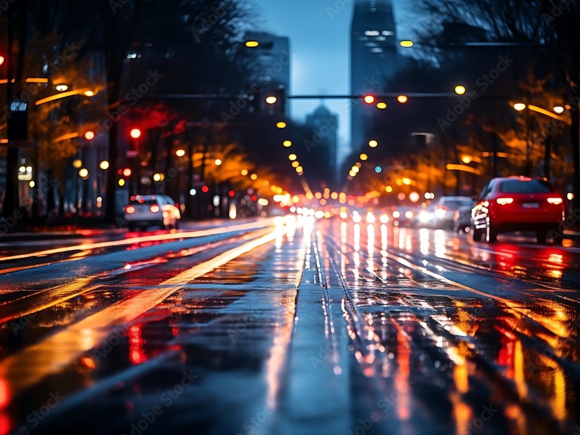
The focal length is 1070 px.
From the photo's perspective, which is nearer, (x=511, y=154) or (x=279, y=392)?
(x=279, y=392)

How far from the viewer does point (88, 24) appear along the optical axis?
5566 cm

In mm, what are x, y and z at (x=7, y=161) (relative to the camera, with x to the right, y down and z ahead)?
(-11652, -2314, 44162)

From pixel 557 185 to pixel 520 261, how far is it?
53.2m

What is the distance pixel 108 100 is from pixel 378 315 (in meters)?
44.7

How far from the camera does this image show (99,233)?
4699cm

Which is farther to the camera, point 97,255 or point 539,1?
point 539,1

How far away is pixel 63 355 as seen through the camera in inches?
332

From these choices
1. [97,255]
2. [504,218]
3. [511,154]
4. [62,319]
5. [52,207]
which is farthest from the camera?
[511,154]

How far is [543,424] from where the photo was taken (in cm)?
598

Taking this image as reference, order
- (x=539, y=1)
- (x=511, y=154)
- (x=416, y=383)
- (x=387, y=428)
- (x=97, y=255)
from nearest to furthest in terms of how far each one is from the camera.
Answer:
(x=387, y=428) < (x=416, y=383) < (x=97, y=255) < (x=539, y=1) < (x=511, y=154)

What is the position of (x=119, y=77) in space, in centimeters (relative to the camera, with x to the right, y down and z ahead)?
(-840, -686, 5261)

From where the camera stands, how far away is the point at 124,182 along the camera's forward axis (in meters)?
78.2

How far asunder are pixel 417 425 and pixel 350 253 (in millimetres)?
21693

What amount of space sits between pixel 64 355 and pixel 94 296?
530 cm

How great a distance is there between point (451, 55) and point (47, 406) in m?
64.6

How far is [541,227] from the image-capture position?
105 feet

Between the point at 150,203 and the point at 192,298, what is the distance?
129 feet

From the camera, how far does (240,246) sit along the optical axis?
31525 mm

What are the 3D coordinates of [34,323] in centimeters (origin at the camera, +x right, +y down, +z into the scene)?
(-254, 106, 1065)

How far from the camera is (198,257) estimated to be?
2406 cm

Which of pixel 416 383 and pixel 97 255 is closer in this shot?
pixel 416 383

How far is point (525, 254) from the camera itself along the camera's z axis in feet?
84.6
